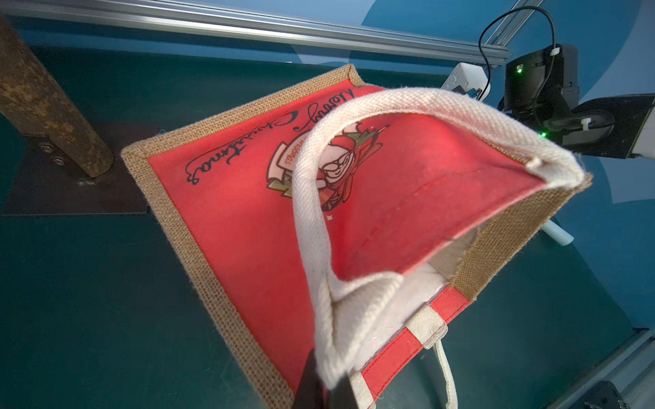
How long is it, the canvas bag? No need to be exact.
About 12 inches.
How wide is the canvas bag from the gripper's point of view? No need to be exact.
About 6 inches.
